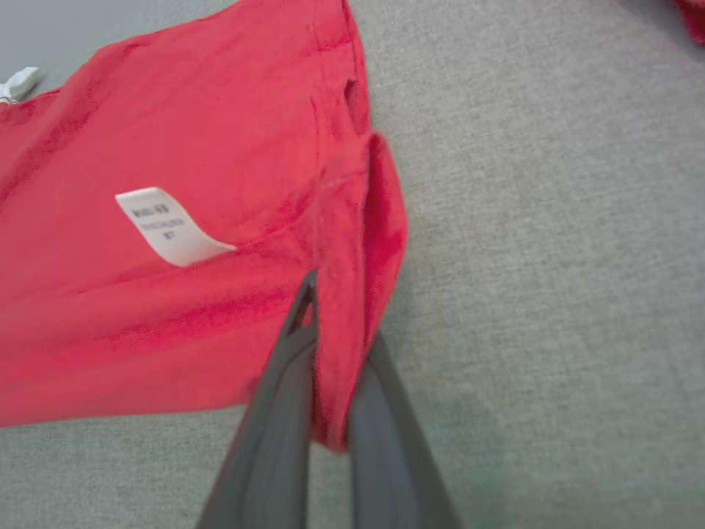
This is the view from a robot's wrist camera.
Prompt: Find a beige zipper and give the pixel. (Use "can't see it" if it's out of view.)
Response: can't see it

